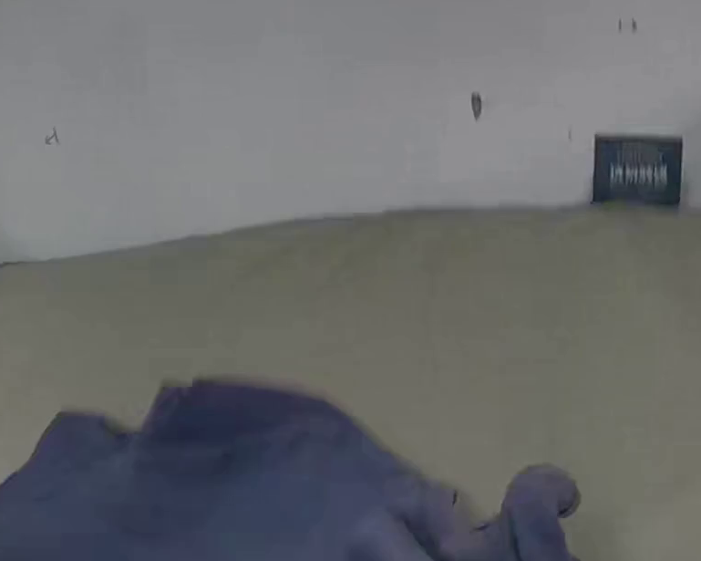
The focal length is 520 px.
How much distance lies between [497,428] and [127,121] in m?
1.03

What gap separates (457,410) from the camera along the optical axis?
42.6 cm

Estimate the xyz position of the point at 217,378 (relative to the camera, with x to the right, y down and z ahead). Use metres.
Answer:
(-0.146, 0.097, 0.553)

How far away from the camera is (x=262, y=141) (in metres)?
1.03

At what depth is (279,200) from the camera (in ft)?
3.51

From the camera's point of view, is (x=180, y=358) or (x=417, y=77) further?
(x=417, y=77)

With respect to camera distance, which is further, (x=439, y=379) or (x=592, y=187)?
(x=592, y=187)

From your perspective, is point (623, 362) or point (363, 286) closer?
point (623, 362)

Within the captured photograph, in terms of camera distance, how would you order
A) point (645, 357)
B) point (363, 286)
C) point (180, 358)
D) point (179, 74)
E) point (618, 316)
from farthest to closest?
point (179, 74) > point (363, 286) > point (180, 358) > point (618, 316) > point (645, 357)

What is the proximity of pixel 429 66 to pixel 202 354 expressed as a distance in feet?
2.04

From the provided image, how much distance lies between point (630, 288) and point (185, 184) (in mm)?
909

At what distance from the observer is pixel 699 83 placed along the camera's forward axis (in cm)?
76.9

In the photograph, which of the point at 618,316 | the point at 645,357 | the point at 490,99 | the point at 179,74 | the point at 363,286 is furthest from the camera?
the point at 179,74

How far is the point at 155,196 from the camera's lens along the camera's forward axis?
3.710 feet

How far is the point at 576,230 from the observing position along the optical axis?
29.59 inches

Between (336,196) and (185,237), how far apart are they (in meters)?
0.36

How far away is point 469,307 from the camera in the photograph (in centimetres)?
58.4

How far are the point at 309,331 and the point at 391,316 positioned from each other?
9.7 cm

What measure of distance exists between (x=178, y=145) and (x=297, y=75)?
0.29 meters

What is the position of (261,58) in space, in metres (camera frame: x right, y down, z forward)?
(-0.195, -0.415, 0.961)

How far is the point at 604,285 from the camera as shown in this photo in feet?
1.86

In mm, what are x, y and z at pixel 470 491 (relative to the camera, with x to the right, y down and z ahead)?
(80, 150, 343)

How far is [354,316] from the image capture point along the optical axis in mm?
614
